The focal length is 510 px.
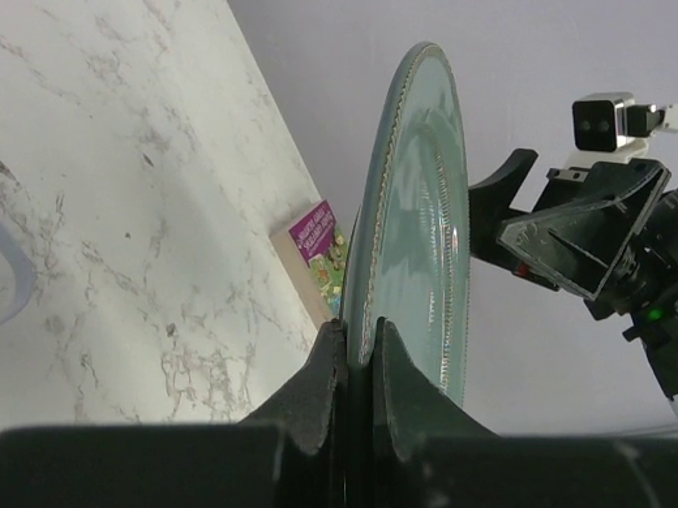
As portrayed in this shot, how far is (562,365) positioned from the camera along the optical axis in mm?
783

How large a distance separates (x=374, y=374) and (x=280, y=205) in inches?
21.22

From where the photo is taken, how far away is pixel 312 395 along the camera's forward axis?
0.292 ft

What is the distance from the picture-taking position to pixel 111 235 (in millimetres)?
401

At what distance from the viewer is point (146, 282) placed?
41.5 centimetres

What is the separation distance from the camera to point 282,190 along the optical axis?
0.642 m

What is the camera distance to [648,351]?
41.5cm

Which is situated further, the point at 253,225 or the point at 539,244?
the point at 253,225

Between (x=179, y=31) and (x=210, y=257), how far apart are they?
25.3 centimetres

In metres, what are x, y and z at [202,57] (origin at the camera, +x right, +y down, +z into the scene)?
(-0.150, -0.216, 0.577)

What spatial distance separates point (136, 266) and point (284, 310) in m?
0.194

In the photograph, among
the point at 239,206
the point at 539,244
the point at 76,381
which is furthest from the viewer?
the point at 239,206

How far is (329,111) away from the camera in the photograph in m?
0.751

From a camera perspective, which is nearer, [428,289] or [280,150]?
[428,289]

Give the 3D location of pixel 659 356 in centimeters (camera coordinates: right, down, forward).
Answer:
(26.5, 8.5, 40.3)

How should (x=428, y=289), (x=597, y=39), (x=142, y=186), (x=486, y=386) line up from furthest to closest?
(x=486, y=386) > (x=597, y=39) > (x=142, y=186) > (x=428, y=289)

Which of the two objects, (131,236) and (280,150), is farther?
(280,150)

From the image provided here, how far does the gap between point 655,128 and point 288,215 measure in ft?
1.321

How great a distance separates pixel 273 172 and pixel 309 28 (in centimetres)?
23.0

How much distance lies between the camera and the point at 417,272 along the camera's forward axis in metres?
0.210

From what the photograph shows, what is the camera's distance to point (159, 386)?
15.53 inches

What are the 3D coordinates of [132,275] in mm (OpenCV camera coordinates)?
(-160, 17, 405)

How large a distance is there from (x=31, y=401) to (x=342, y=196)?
550 mm
